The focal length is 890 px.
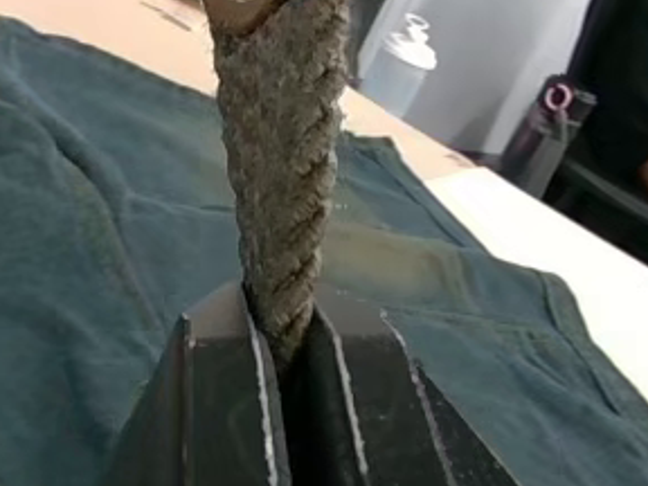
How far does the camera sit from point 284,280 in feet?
0.266

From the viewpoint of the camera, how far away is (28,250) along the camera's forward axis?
0.277m

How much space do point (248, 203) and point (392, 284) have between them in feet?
1.060

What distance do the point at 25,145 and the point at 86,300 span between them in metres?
0.084

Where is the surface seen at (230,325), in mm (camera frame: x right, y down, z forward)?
(-8, 7, 78)

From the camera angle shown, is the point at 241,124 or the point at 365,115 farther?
the point at 365,115

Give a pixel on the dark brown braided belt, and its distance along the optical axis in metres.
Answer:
[284, 149], 0.082 metres

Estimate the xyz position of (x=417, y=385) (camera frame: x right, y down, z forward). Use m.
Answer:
(0.008, 0.012, 0.075)

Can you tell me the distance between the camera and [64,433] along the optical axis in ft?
0.727

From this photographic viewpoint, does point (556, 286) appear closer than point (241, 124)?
No

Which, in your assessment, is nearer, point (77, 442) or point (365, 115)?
point (77, 442)

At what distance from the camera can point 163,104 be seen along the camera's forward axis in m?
0.470

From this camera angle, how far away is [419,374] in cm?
7.6

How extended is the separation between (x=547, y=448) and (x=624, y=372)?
15.0cm

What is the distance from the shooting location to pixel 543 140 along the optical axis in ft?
3.617

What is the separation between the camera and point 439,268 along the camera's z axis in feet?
1.437

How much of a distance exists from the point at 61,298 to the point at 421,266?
207mm

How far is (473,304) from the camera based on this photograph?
43.5 centimetres
